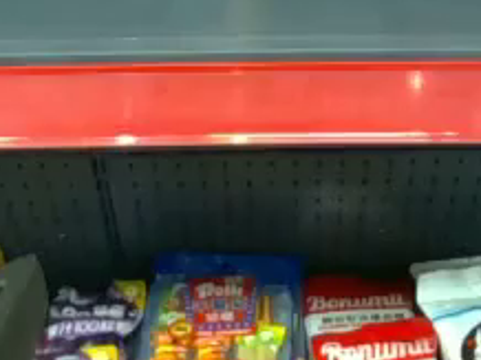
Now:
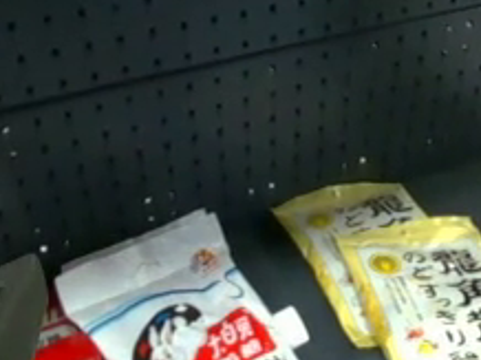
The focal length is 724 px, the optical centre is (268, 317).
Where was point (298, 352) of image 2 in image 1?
out of view
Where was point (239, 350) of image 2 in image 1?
out of view
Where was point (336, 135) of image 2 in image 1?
out of view
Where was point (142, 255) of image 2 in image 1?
out of view
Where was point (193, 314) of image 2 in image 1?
out of view
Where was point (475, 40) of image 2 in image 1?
out of view
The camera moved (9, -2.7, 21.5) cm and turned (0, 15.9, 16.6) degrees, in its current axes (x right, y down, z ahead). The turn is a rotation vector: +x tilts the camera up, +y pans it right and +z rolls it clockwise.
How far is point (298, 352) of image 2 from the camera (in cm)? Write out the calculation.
In image 1: out of view, so can't triangulate
Estimated depth: about 58.4 cm
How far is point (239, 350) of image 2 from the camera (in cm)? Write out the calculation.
In image 1: out of view, so can't triangulate
Estimated depth: about 53.4 cm
